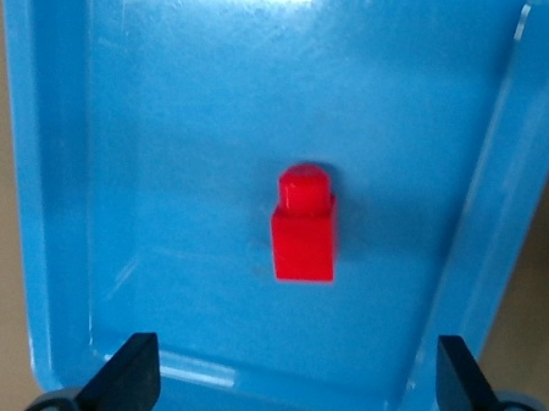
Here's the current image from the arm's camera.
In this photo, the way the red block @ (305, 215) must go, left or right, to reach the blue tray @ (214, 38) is left.
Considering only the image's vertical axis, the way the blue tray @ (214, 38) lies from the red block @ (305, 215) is up.
